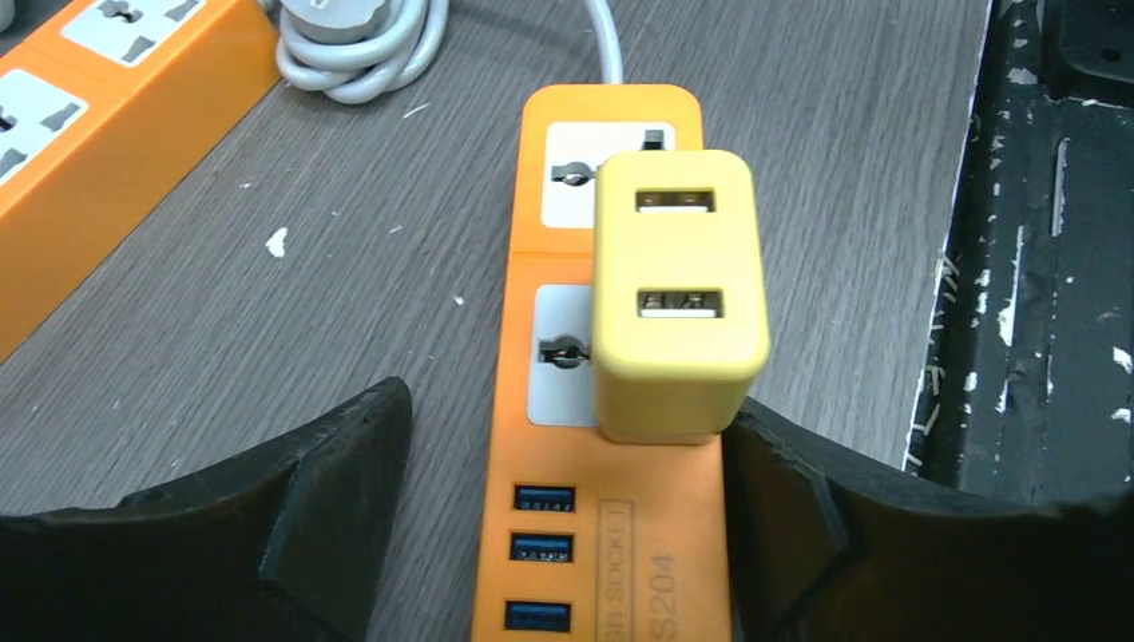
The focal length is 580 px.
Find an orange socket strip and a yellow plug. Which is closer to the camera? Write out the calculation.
Orange socket strip: at (603, 562), depth ≈ 10.8 cm
Yellow plug: at (678, 335), depth ≈ 8.2 cm
Comparison: 8.2 < 10.8
Closer: yellow plug
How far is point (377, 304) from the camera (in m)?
0.171
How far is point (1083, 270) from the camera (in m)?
0.164
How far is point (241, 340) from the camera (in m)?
0.168
